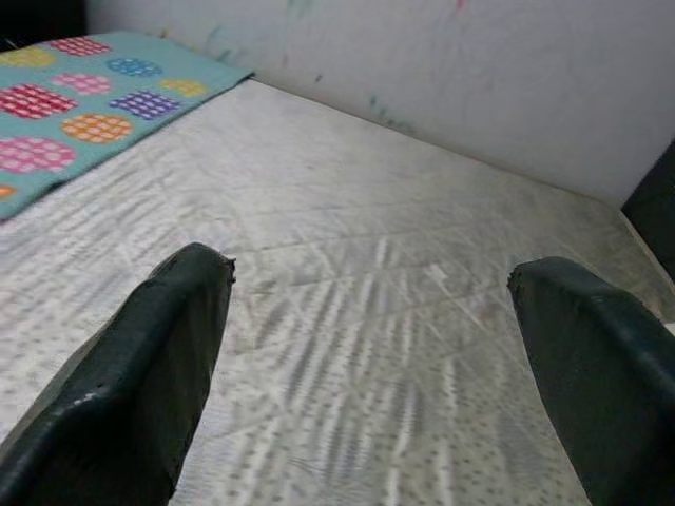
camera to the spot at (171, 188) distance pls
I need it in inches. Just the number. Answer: 30.3
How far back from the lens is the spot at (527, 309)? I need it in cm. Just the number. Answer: 9.7
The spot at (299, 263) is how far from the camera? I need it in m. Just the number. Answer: 0.700
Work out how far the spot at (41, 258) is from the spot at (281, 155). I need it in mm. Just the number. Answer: 536
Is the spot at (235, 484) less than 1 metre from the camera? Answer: yes
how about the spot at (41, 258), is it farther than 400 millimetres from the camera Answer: yes
